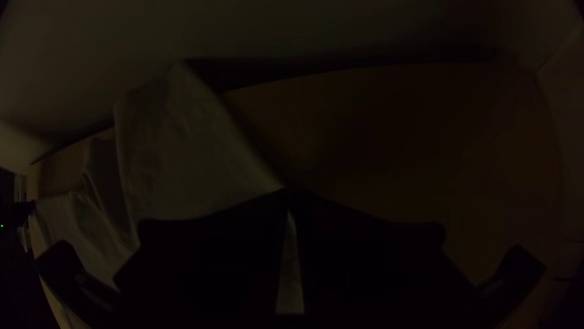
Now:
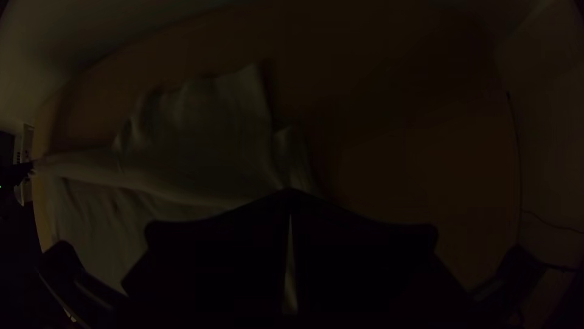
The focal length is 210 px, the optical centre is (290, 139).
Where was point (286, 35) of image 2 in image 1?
[327, 167]
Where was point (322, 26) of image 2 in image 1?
[388, 141]
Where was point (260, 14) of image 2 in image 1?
[271, 111]
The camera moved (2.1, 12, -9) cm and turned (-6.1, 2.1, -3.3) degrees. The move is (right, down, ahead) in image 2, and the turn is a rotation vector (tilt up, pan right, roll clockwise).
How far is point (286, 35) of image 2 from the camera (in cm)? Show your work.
In image 1: (327, 167)
Lens distortion: too large to triangulate
Depth by eye ≈ 21.2 cm
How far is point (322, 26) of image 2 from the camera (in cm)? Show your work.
In image 1: (388, 141)
Lens distortion: too large to triangulate
Depth by eye ≈ 21.2 cm
